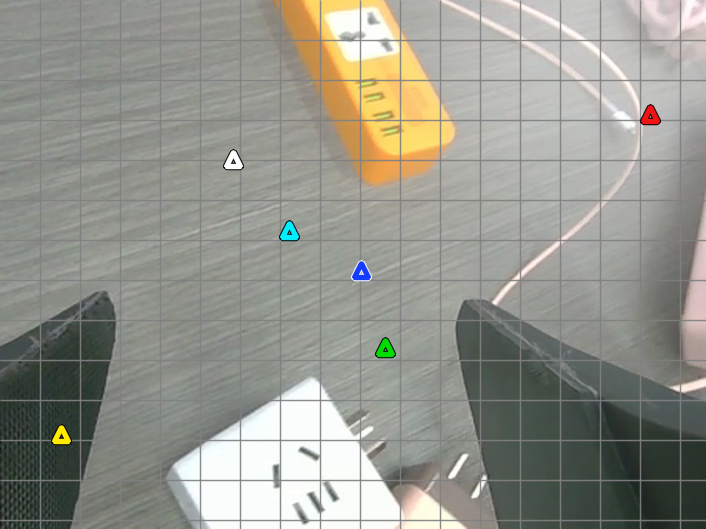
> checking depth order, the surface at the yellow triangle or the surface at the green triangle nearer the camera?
The surface at the yellow triangle.
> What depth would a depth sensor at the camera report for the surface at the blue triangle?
About 315 millimeters.
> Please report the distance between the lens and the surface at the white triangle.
About 316 millimeters.
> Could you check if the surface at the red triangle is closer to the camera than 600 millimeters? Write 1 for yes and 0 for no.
1
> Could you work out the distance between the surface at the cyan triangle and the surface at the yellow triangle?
About 206 millimeters.
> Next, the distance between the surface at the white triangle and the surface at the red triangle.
About 296 millimeters.
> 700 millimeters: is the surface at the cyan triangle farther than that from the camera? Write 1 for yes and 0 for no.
0
